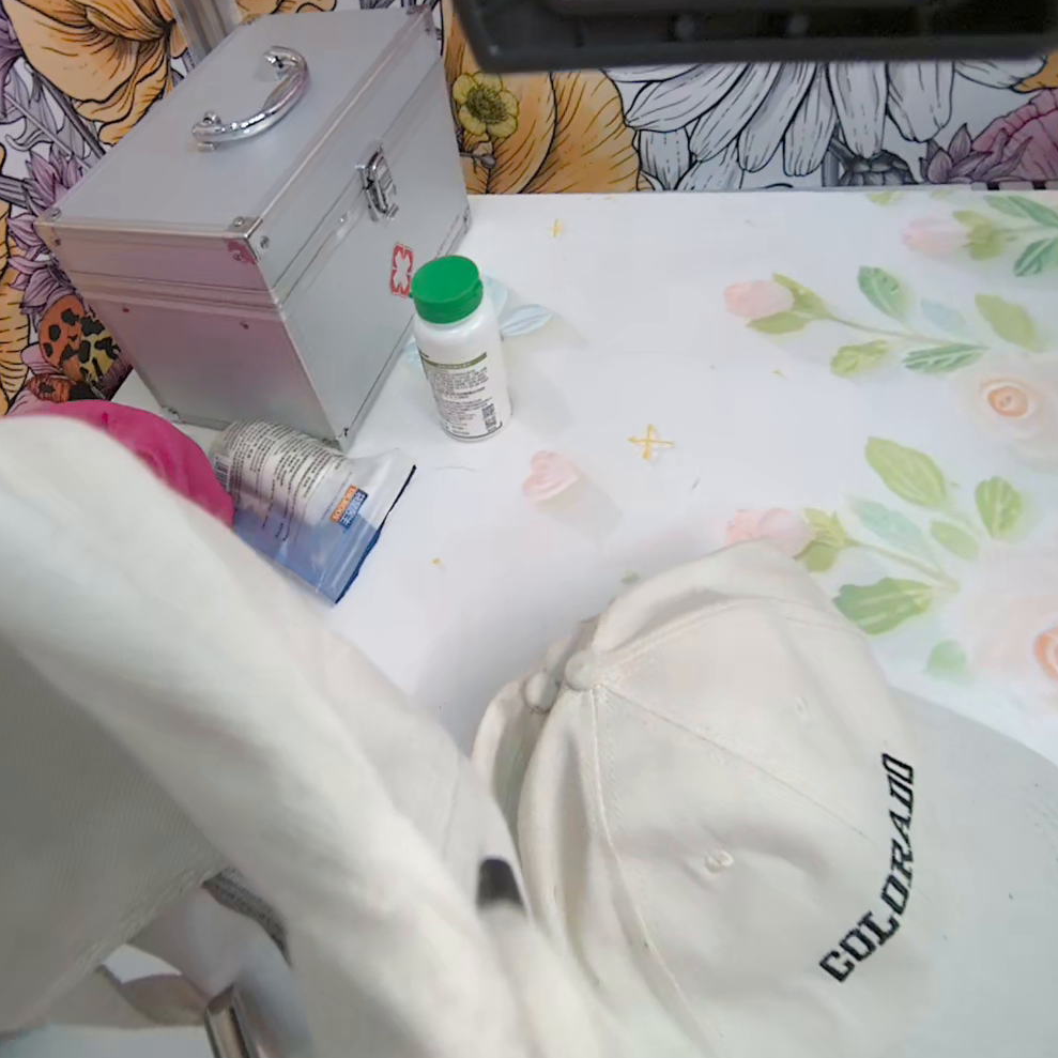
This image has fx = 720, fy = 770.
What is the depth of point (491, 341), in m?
0.424
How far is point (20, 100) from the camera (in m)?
0.501
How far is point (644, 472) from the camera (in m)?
0.438
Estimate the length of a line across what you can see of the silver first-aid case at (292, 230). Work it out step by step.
Actual span ≈ 28.6 cm
Opposite edges: (144, 379), (442, 81)
Span in pixels = √((442 - 144)² + (379 - 81)²) = 421 px
